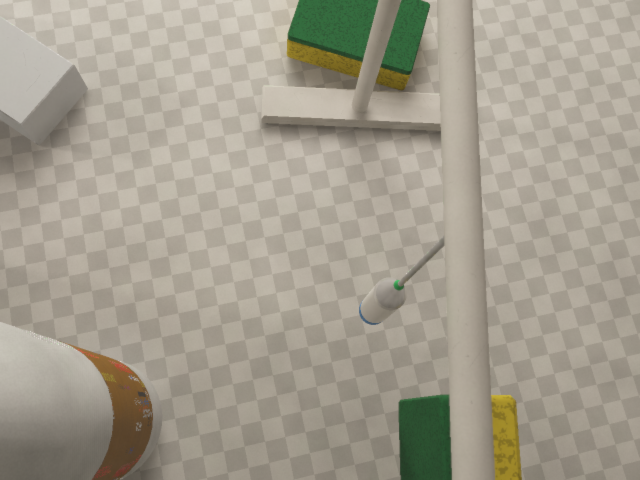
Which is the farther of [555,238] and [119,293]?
[555,238]

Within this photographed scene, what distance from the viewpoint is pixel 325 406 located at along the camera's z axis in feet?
1.620

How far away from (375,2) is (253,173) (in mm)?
173

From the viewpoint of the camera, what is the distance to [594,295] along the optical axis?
53.0 cm

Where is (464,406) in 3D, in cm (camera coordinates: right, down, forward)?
(4.5, 5.2, 20.7)

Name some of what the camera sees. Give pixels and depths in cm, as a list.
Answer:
- marker (382, 301): 36.7 cm

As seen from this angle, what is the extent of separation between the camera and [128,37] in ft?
1.830

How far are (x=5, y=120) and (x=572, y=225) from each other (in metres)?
0.461

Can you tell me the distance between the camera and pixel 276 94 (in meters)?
0.541

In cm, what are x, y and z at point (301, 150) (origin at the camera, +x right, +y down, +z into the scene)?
(-1.5, -7.3, 54.3)

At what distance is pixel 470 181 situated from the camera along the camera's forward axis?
225mm

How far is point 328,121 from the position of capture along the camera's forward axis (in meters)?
0.540

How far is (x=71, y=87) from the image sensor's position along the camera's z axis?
1.704 feet

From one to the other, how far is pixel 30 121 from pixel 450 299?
0.397 metres

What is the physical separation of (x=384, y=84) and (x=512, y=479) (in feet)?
1.271

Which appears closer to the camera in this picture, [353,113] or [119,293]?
[119,293]

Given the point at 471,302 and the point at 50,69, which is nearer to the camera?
the point at 471,302

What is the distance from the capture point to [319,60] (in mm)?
552
